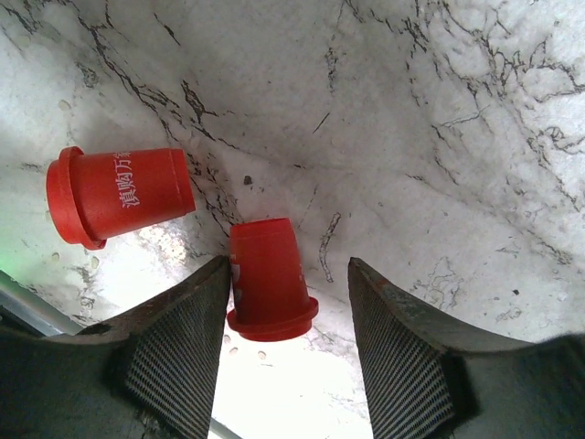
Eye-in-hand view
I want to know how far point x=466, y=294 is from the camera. Seen from the camera, point x=466, y=294 lies at a depth of 17.2 cm.
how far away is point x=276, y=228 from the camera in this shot The distance from the camera to point x=276, y=228 is 13.4 cm.
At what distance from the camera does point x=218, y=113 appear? In this image, the depth of point x=218, y=113 is roughly 14.0 cm.
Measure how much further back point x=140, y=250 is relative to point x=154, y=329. Point x=140, y=250 is farther from the camera than point x=154, y=329 by 7.5 cm.
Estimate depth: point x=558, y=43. The camera is separated from point x=558, y=43 by 14.8 cm.
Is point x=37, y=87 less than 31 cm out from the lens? yes
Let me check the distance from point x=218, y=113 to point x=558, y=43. Point x=218, y=113 and point x=558, y=43 are 14.5 cm apart.
